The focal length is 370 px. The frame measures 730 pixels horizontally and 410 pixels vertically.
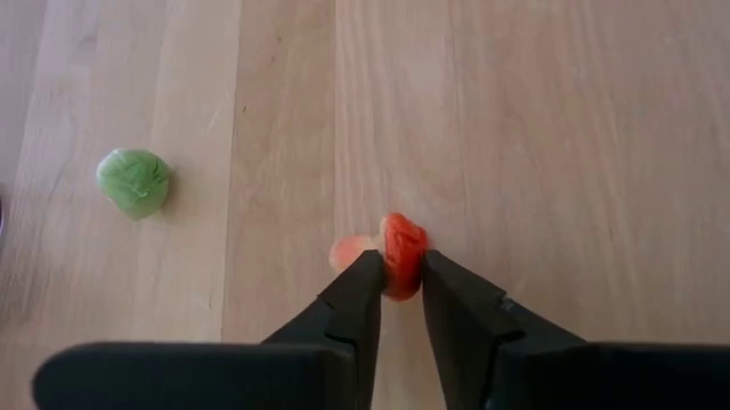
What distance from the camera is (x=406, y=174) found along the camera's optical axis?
0.13 m

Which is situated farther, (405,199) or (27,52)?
(27,52)

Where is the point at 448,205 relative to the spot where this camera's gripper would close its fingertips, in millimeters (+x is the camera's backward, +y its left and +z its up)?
(-13, -17, 20)

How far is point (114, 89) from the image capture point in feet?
0.63

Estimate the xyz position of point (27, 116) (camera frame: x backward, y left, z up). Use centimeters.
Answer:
(-21.3, 19.8, 5.4)

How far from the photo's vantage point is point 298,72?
0.15 metres

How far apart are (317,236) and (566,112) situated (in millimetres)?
93

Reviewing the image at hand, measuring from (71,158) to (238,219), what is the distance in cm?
11.7

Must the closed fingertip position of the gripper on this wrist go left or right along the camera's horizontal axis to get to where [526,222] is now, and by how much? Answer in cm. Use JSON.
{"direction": "right", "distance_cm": 3.9}

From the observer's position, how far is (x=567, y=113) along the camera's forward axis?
0.12 meters

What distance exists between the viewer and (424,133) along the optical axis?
131mm

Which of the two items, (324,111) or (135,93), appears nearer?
(324,111)

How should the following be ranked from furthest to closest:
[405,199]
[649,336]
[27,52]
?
[27,52]
[405,199]
[649,336]

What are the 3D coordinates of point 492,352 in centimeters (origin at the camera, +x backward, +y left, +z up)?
(-6.0, -2.0, -2.4)

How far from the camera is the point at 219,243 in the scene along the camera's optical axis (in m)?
0.15

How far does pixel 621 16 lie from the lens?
0.12 m

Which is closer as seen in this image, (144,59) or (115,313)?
(115,313)

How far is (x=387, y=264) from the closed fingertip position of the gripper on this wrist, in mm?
7

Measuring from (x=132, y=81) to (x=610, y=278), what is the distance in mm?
225

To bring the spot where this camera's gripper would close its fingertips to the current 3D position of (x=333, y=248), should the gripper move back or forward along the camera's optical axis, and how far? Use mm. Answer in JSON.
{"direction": "forward", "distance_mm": 22}

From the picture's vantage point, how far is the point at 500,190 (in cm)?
11.8

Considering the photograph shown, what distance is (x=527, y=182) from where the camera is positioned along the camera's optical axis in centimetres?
11.6

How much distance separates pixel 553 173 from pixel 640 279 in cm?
3.8

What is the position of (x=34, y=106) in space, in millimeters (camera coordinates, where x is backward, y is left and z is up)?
(-212, 193, 59)

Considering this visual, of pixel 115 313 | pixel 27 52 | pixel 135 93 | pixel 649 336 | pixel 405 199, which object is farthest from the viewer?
pixel 27 52

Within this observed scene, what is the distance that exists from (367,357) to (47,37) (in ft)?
0.92

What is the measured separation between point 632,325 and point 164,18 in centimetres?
23.8
